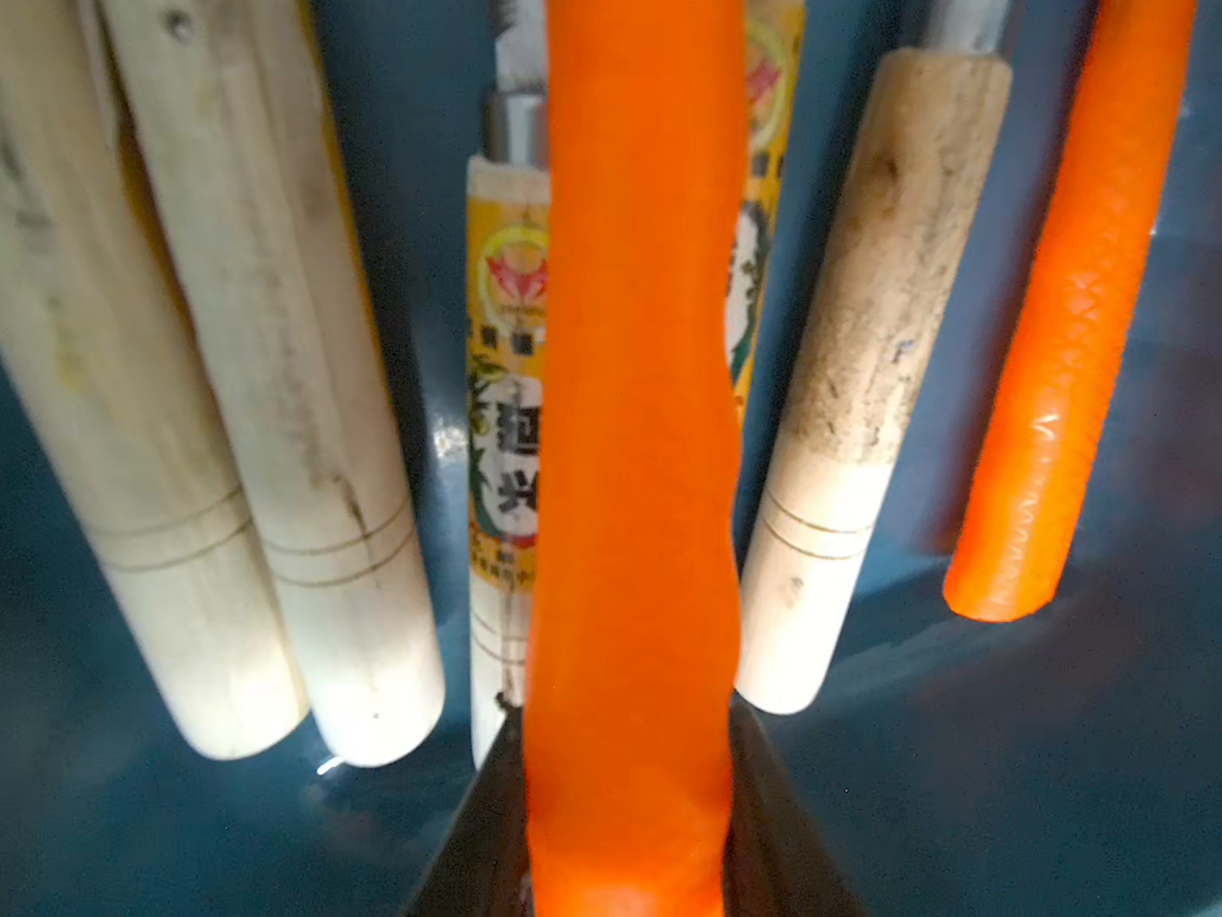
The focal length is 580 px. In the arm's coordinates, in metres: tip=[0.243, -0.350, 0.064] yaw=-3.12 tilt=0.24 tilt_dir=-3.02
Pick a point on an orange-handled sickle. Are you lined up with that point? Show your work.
Orange-handled sickle: at (1123, 122)
Where the gripper would land: (629, 730)
Gap right in the picture ≈ 0.101 m
Gap up in the picture ≈ 0.083 m
Picture right, in the arm's axes = (cos(yaw), sin(yaw)) = (cos(-3.12), sin(-3.12)) = (-1.000, -0.022)
Picture up, in the arm's axes = (-sin(yaw), cos(yaw)) = (0.022, -1.000)
Move = gap right × picture right + gap up × picture up = 0.101 × (-1.000, -0.022) + 0.083 × (0.022, -1.000) = (-0.099, -0.085) m
Target = tip + move = (0.243, -0.350) + (-0.099, -0.085) = (0.144, -0.435) m
Distance to move = √((-0.099)² + (-0.085)²) = 0.130 m
Lined up (within 0.02 m)? 0.130 ≥ 0.02, so no
